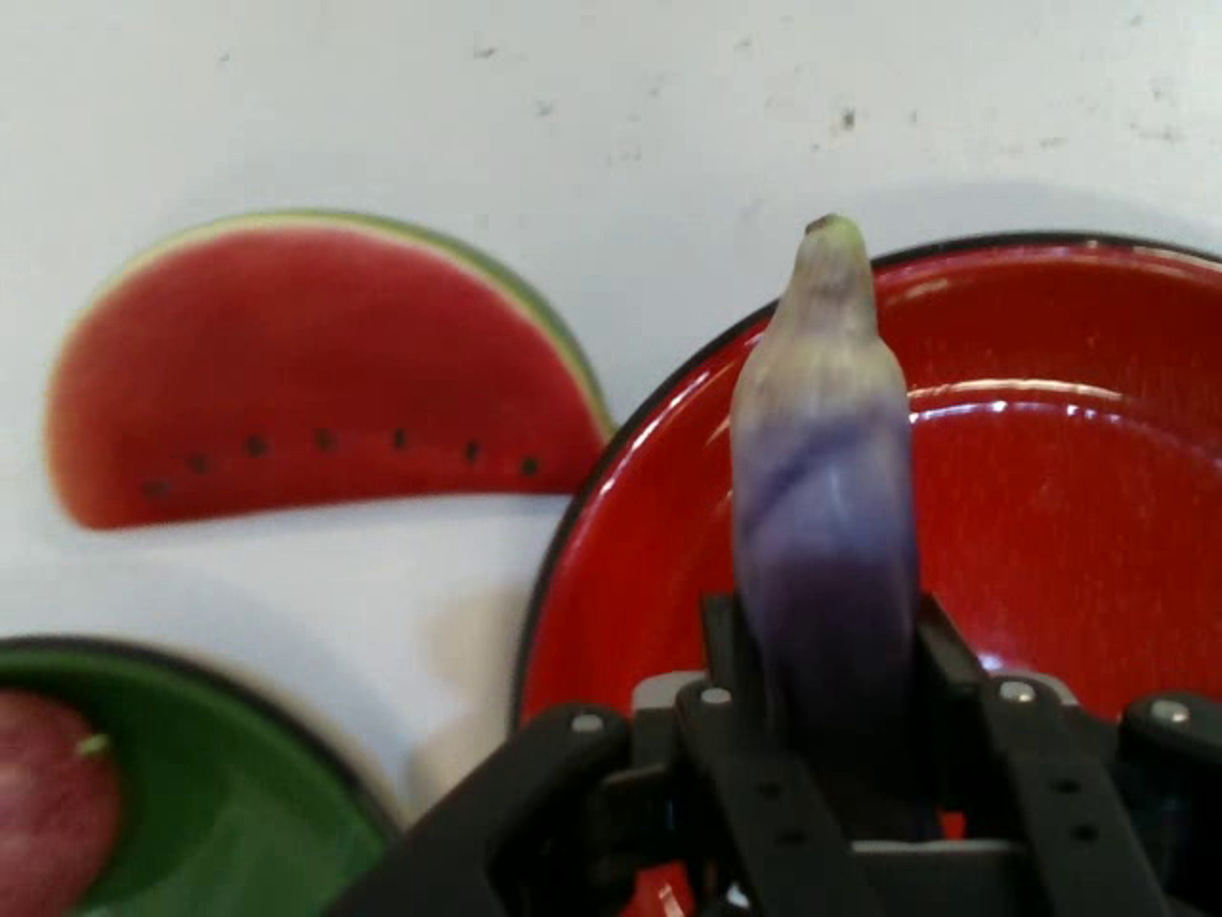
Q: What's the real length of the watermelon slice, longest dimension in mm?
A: 135
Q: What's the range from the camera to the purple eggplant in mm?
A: 148
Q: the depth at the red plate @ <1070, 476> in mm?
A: 293
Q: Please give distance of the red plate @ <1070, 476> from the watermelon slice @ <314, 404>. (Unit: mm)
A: 192
